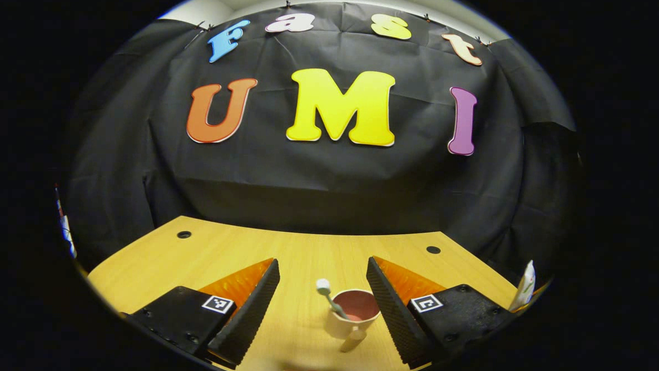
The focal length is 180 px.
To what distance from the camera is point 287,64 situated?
49.6 centimetres

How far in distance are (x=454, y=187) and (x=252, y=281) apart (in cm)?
68.3

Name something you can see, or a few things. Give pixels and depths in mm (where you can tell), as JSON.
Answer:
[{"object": "wooden desktop", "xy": [306, 251], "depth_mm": 437}, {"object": "white toothbrush", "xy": [325, 291]}, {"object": "tan cup", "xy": [353, 315]}]

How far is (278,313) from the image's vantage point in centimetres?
21.0

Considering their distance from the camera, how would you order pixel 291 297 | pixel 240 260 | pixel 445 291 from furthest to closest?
pixel 240 260 → pixel 291 297 → pixel 445 291

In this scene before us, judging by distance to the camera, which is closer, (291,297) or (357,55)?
(291,297)

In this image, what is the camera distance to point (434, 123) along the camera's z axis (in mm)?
531

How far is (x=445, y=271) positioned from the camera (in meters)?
0.332

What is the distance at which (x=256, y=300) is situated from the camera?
80mm

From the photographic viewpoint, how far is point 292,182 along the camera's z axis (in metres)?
0.566

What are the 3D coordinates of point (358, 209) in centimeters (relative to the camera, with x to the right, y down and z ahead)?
(10.1, 9.4, 60.6)

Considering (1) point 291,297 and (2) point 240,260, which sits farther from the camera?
(2) point 240,260

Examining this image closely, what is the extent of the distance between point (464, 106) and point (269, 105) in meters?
0.738

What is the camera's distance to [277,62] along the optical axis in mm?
495

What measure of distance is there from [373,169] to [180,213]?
78.4cm

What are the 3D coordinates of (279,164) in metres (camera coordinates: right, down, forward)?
(-0.161, -0.078, 0.554)

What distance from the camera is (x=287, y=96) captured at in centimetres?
52.0

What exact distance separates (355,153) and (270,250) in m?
0.419
